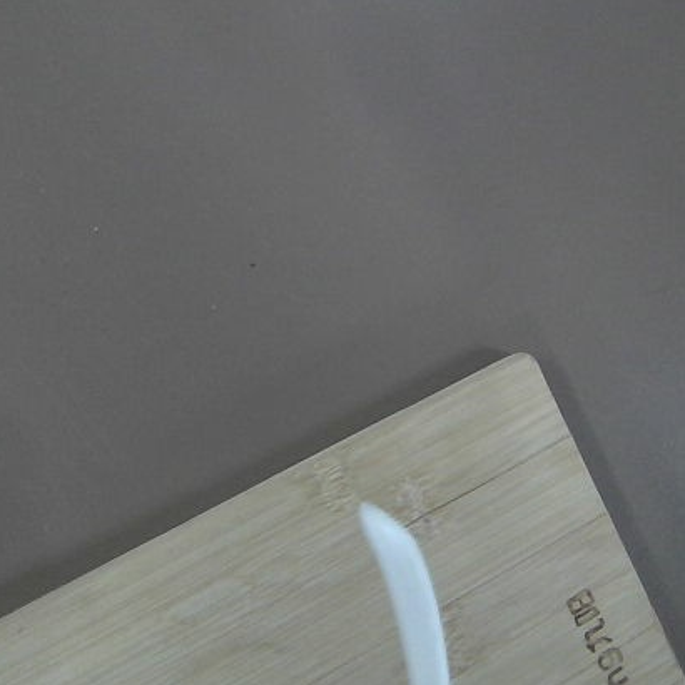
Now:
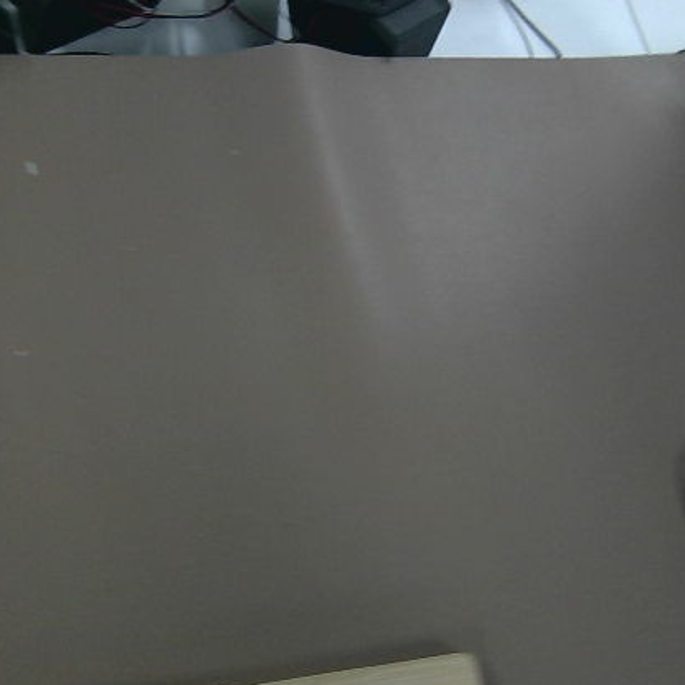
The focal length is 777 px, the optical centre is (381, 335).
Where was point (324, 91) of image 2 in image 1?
out of view
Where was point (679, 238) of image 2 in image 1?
out of view
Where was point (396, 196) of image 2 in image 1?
out of view
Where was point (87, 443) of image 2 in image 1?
out of view
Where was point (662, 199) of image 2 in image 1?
out of view
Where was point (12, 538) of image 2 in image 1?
out of view
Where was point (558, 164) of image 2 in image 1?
out of view
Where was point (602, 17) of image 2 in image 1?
out of view
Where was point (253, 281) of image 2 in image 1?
out of view
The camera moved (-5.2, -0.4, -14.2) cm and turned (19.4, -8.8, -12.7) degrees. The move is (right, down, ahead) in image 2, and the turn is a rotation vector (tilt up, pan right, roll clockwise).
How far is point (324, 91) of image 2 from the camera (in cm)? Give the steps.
Same point in image 1: out of view, so can't triangulate
Estimated depth ~ 49.1 cm
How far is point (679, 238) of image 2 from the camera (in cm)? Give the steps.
Same point in image 1: out of view, so can't triangulate
Estimated depth ~ 47.9 cm
